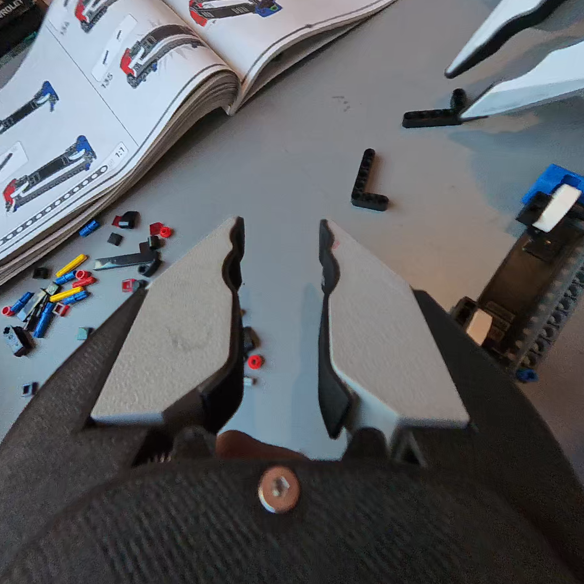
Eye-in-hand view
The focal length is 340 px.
Query: I'd like the distance from the camera to the spot at pixel (319,264). I need it in millimetres. Number only.
Result: 212
Query: The spot at pixel (319,264) to the spot at pixel (123,211), how far? I need it in millimetres. Number only.
Result: 153
Query: Next: the spot at pixel (75,248) or the spot at pixel (521,274), which is closer to the camera?
Result: spot at pixel (521,274)
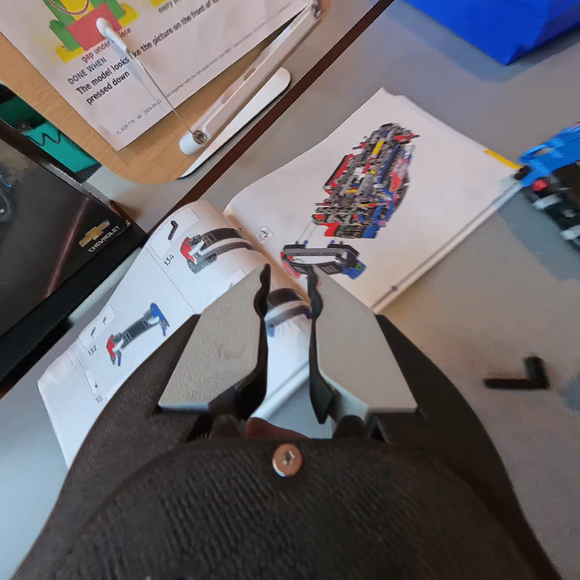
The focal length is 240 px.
Query: I'd like the distance from the camera to the spot at pixel (355,496). I need it in millimetres. Number only.
Result: 45
Query: The spot at pixel (537,33) to the spot at pixel (355,496), how far? I need it in millimetres. Number only.
Result: 420
Query: Next: the spot at pixel (3,419) or the spot at pixel (139,416), which is closer to the camera?
Result: spot at pixel (139,416)
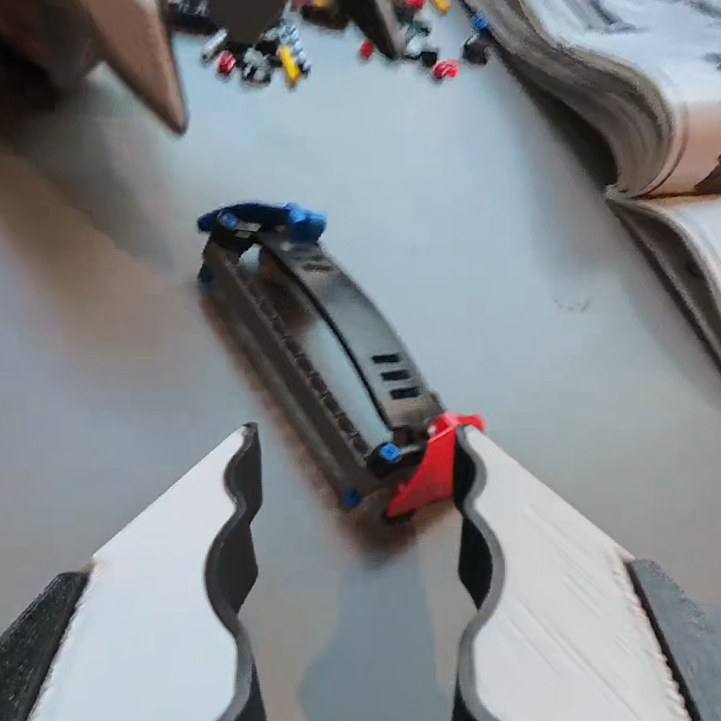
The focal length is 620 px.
Query: I'd like the distance from the camera to the spot at pixel (360,257). I need it in millimetres. Number only.
Result: 259
Query: The spot at pixel (360,704) to the spot at pixel (140,503), how far? I need it in millimetres. Number only.
Result: 84
Query: Next: the spot at pixel (290,312) or the spot at pixel (360,704), which is closer to the camera?
Result: spot at pixel (360,704)
